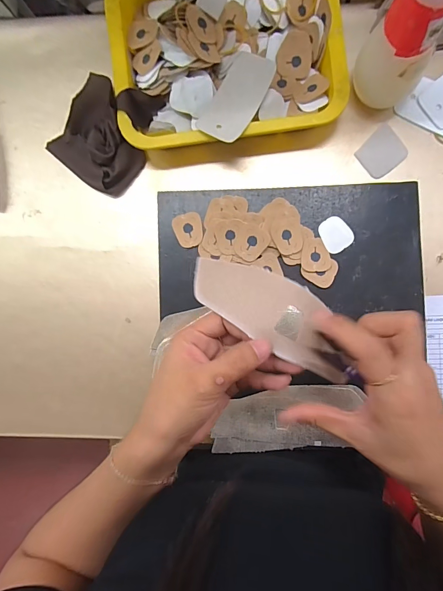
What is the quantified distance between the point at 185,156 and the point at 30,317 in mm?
283

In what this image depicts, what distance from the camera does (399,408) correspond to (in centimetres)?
21.1

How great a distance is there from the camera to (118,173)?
0.435m

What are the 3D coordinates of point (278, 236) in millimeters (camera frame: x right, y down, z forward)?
(64, -65, 392)

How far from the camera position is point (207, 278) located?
273 mm

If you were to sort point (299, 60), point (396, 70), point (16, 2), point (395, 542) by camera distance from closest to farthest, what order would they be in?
point (395, 542) < point (396, 70) < point (299, 60) < point (16, 2)

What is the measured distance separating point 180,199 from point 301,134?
0.168 metres

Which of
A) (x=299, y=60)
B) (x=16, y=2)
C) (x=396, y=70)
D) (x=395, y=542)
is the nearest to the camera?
(x=395, y=542)

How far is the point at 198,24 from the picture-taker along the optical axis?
1.309 ft

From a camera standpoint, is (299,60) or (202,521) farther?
(299,60)

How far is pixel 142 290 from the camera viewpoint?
0.443m

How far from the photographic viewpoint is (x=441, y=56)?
0.419 meters

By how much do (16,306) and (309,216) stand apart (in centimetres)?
38.2

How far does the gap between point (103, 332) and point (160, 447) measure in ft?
0.753

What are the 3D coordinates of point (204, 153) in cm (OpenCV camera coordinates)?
(-2.1, -17.3, 43.9)

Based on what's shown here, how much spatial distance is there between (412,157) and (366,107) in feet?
0.265

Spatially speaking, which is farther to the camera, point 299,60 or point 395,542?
point 299,60

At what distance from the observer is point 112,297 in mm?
442

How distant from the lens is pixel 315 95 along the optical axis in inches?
15.85

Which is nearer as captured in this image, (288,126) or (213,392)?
(213,392)

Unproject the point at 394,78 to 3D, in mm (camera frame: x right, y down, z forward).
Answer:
(176, -219, 357)

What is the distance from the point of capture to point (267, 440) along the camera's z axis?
392 mm

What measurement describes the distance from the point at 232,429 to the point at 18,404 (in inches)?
10.90
